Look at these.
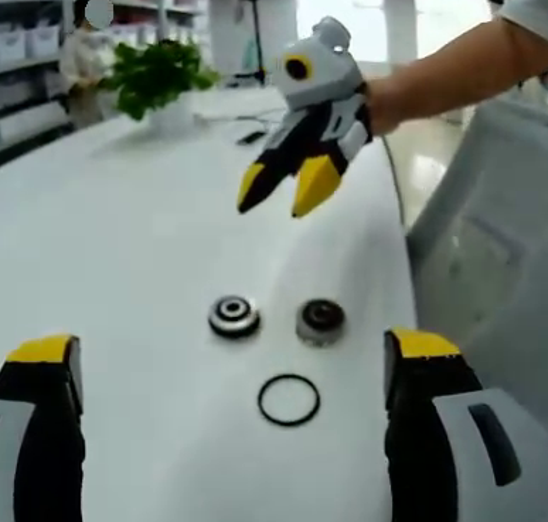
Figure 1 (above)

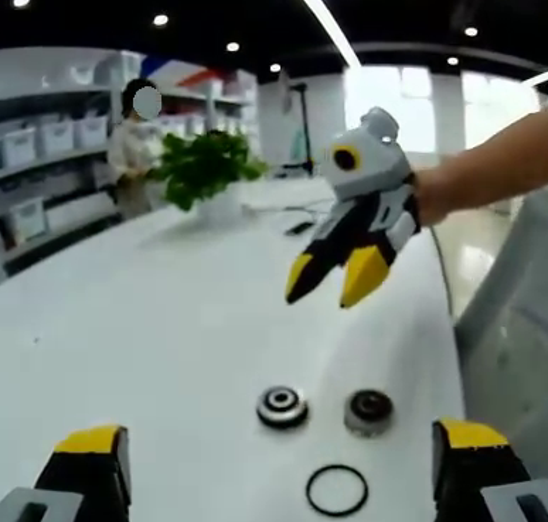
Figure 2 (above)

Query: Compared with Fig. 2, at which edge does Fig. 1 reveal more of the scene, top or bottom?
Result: Bottom.
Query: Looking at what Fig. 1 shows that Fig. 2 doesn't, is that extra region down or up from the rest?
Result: Down.
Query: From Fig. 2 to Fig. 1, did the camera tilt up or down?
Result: Down.
